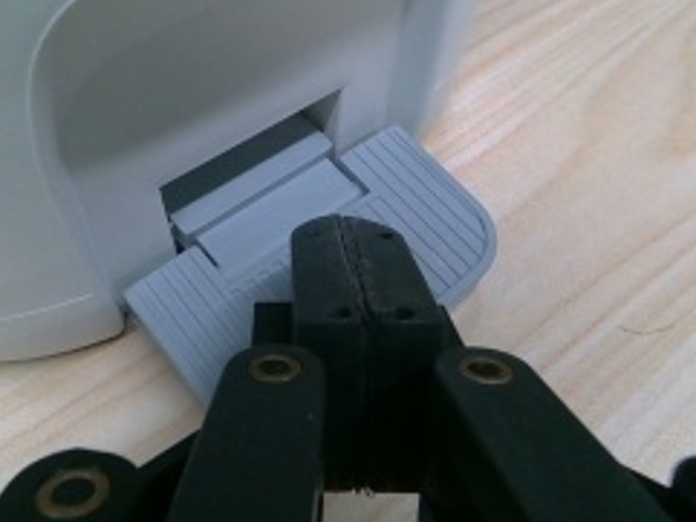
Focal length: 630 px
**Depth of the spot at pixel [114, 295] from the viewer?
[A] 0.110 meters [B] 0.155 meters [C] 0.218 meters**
A

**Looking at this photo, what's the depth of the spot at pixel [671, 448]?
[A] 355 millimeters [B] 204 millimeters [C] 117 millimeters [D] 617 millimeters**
C

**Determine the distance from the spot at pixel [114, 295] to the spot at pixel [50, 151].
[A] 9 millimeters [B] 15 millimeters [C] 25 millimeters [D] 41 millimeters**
D

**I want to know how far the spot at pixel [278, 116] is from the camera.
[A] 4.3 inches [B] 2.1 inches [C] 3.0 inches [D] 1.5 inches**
A

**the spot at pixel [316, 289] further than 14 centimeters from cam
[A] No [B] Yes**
A

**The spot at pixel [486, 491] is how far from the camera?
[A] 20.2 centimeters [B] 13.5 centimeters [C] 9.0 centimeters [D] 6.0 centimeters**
D

